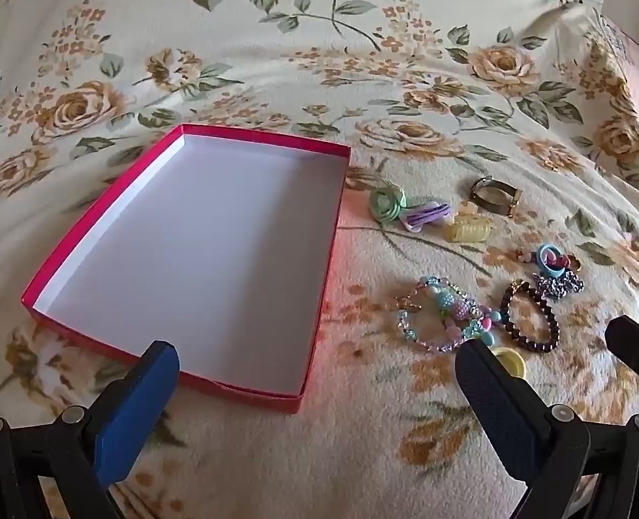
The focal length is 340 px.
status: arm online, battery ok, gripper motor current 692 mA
- Is pixel x=457, y=161 in excess of 0.6 metres from the lens? Return a boolean.
- false
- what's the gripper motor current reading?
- 692 mA
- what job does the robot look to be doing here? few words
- Probably putting the jewelry in the box
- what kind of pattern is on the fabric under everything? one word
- Floral
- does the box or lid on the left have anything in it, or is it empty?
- It's empty.
